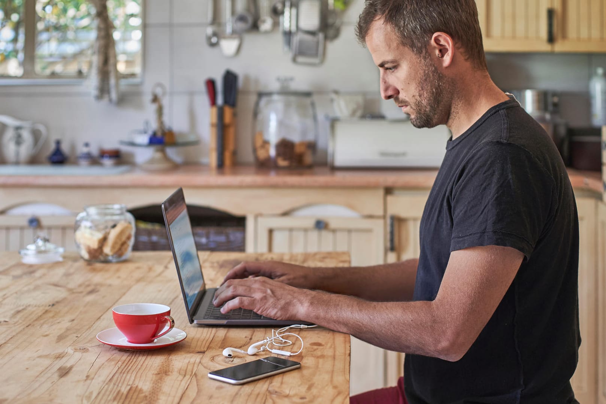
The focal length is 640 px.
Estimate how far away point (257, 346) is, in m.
1.000
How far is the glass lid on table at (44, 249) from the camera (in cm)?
160.0
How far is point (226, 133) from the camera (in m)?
3.053
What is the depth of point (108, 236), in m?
1.600
